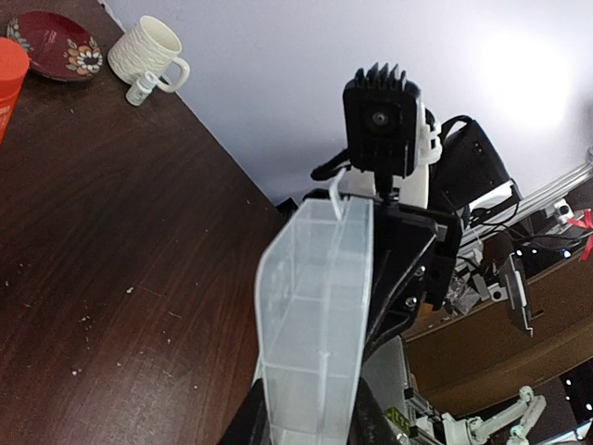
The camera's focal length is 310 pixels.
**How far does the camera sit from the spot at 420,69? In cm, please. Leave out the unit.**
50.9

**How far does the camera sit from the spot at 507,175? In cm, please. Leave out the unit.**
19.3

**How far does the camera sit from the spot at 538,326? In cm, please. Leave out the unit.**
206.5

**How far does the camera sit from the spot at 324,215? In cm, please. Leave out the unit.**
9.4

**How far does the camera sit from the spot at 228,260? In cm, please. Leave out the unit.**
43.0

